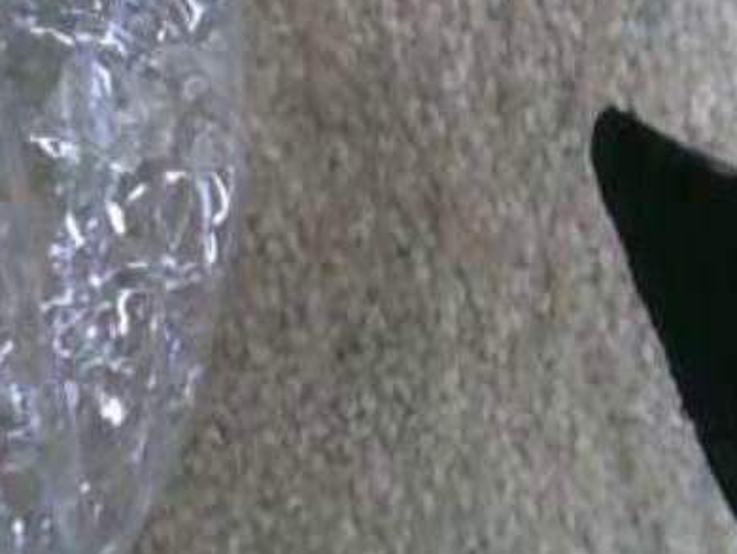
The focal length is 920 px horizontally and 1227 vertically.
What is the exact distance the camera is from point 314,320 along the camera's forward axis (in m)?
0.157

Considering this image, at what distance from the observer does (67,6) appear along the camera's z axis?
10.7cm

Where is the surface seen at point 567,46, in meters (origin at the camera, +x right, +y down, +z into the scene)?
(0.034, -0.031, 0.168)

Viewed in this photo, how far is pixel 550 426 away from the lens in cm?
16.5

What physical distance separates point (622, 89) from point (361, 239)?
1.97 inches

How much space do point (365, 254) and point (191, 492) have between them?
4.2cm

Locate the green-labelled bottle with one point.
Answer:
[44,44]

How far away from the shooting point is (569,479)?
0.543 feet

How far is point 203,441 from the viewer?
153mm

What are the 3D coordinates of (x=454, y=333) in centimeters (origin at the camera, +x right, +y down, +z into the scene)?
(1.3, 0.7, 16.2)

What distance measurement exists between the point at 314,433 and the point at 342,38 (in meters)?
0.051

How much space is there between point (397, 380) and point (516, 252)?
0.087 feet

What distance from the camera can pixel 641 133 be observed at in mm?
126

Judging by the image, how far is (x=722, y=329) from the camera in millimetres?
113

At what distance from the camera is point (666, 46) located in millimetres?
172
